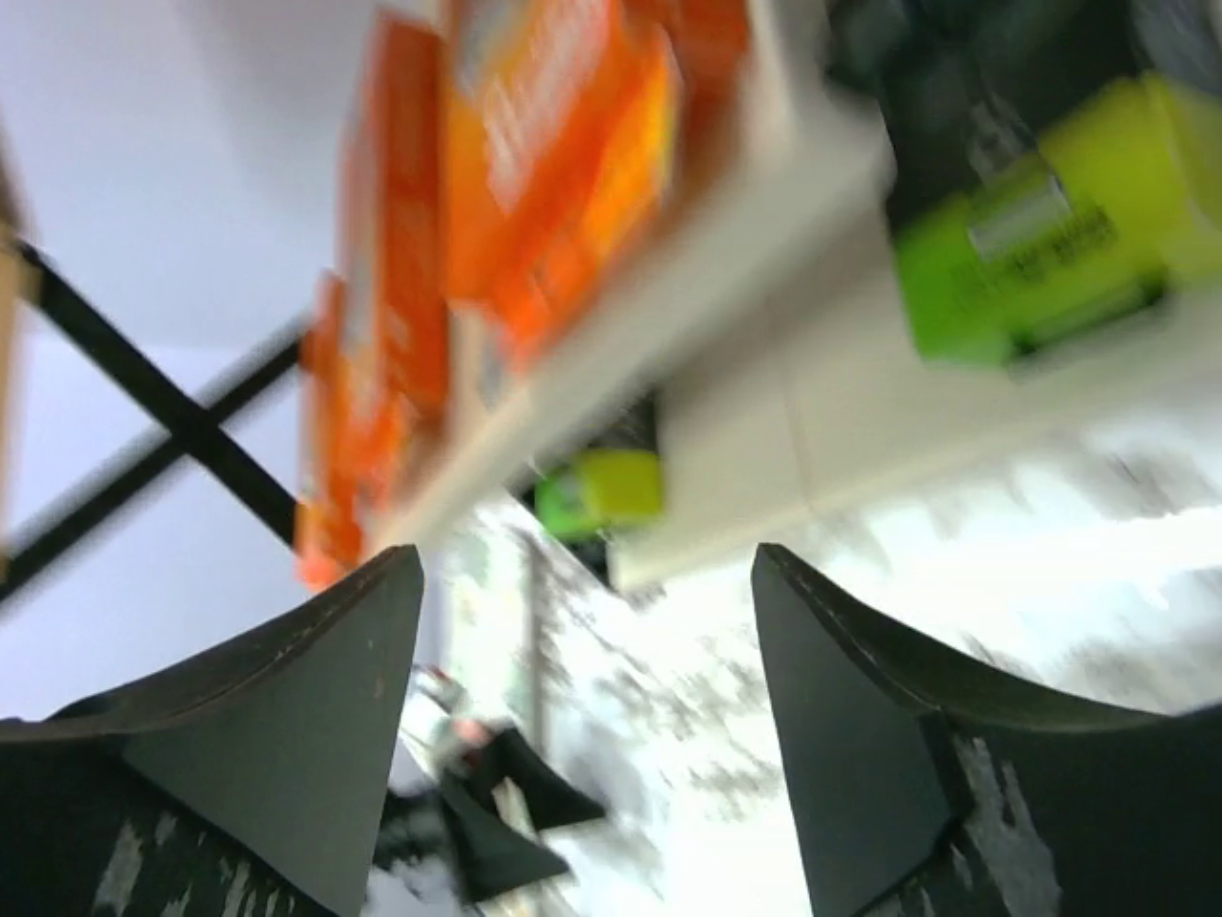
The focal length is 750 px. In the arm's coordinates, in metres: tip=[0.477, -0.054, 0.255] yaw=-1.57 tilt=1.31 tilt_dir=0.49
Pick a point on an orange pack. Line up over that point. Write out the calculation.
Orange pack: at (396, 325)
Going straight down, the gripper lands at: (1183, 561)
Error right in the picture ≈ -0.131 m
Error up in the picture ≈ 0.087 m
Picture right, in the arm's axes = (cos(yaw), sin(yaw)) = (cos(-1.57), sin(-1.57)) = (0.001, -1.000)
Picture up, in the arm's axes = (-sin(yaw), cos(yaw)) = (1.000, 0.001)
Move = error right × picture right + error up × picture up = -0.131 × (0.001, -1.000) + 0.087 × (1.000, 0.001) = (0.087, 0.131) m
Goal = tip + move = (0.477, -0.054) + (0.087, 0.131) = (0.564, 0.077) m
Distance to move = √(0.087² + 0.131²) = 0.157 m
Already lined up (within 0.02 m)? 0.157 ≥ 0.02, so no
